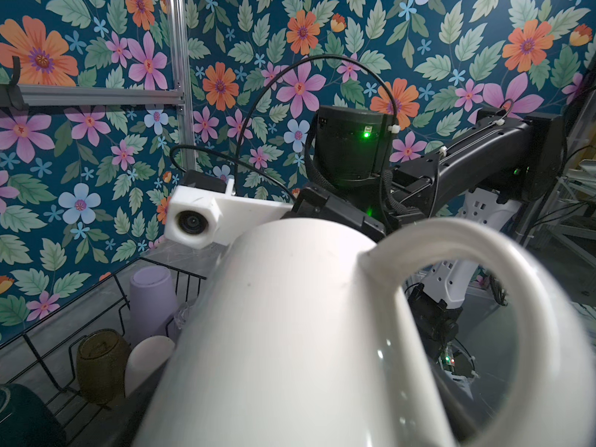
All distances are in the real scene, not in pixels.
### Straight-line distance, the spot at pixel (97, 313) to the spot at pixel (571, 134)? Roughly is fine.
111 cm

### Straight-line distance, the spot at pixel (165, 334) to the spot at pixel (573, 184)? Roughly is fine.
94 cm

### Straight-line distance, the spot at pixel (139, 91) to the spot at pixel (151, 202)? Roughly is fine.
29 cm

